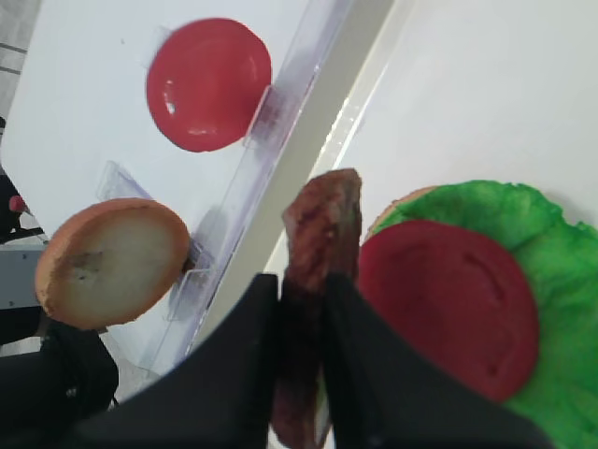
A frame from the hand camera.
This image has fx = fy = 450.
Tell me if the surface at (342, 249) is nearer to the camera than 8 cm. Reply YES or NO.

NO

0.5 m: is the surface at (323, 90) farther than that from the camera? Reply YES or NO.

NO

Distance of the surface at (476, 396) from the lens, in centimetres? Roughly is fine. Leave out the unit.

7

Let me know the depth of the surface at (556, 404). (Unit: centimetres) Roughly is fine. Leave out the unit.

16

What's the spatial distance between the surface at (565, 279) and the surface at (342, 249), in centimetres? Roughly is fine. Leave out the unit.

10

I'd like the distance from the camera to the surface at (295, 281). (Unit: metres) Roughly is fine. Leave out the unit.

0.11

